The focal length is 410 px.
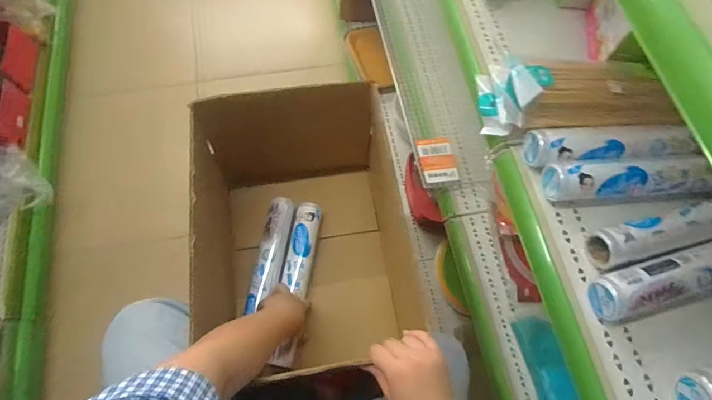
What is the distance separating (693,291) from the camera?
450 mm

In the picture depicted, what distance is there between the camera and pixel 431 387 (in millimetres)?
459

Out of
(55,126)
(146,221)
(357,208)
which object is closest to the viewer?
(357,208)

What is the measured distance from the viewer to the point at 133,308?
2.250ft

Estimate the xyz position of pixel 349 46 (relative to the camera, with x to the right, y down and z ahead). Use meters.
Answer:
(-0.020, -0.508, 1.363)

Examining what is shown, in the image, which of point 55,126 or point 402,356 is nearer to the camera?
point 402,356

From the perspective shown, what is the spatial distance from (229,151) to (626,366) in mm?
660

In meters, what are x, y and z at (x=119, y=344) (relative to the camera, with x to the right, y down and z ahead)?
(-0.376, 0.230, 0.661)

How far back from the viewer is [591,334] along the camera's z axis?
0.469 meters

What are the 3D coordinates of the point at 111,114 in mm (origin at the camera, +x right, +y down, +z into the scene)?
(-822, -290, 1397)

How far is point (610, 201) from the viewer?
0.514 m

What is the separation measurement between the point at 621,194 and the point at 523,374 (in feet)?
1.183

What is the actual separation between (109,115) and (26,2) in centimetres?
38.2

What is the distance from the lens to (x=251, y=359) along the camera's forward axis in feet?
1.477

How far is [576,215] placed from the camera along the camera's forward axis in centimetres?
52.4

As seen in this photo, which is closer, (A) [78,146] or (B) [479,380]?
(B) [479,380]

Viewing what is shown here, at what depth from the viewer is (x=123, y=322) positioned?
0.678m

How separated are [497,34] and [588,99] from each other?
19.1cm

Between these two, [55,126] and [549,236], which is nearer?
[549,236]

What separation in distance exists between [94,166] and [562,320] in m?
1.553

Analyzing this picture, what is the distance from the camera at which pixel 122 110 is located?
140.7 centimetres

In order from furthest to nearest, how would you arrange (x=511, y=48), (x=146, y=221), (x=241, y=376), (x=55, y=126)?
(x=146, y=221)
(x=55, y=126)
(x=511, y=48)
(x=241, y=376)

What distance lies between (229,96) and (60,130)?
103.7cm
